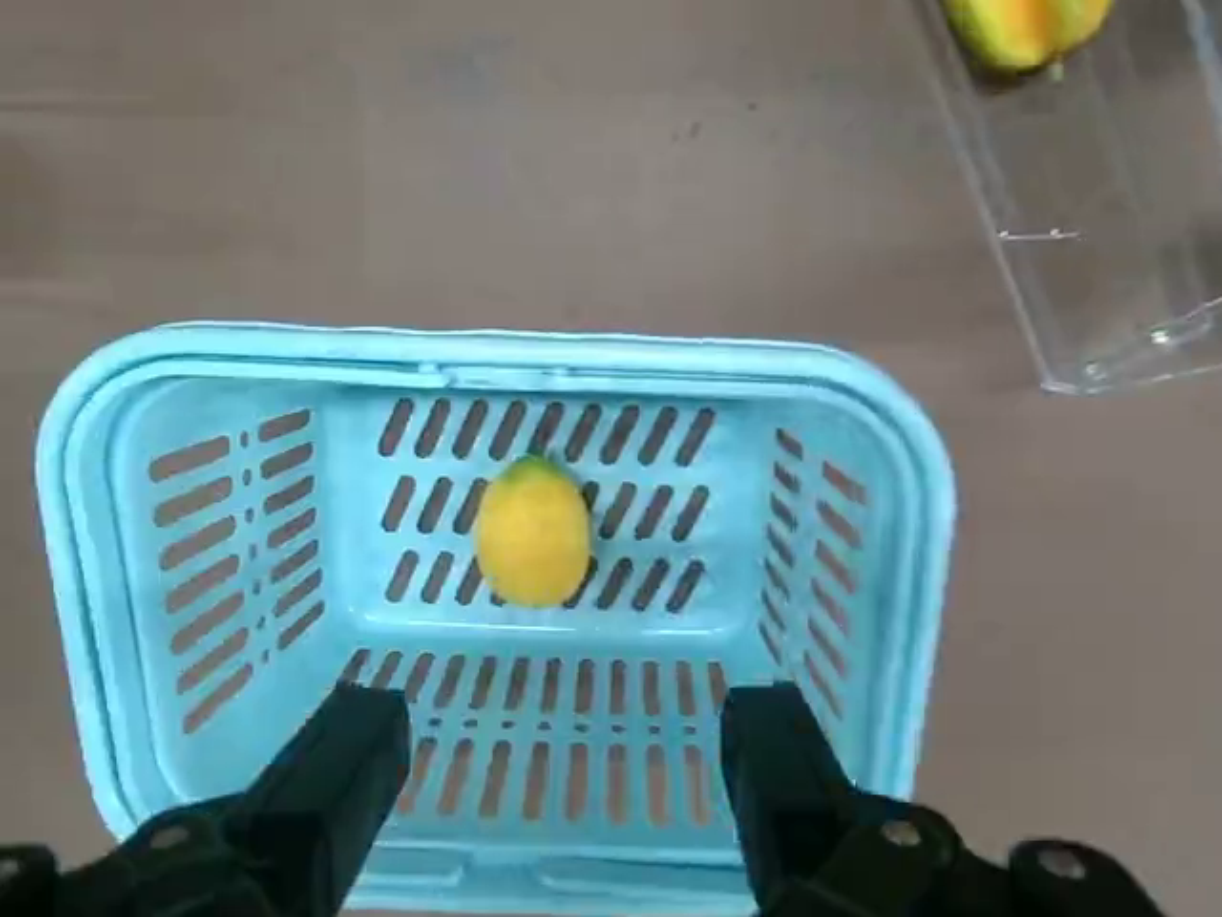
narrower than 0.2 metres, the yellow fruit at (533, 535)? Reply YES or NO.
YES
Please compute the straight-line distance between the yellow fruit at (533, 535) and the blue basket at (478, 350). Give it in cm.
It comes to 16.4 centimetres.
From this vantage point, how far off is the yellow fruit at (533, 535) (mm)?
It's roughly 391 millimetres from the lens.
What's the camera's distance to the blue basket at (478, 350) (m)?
0.245 metres, roughly.
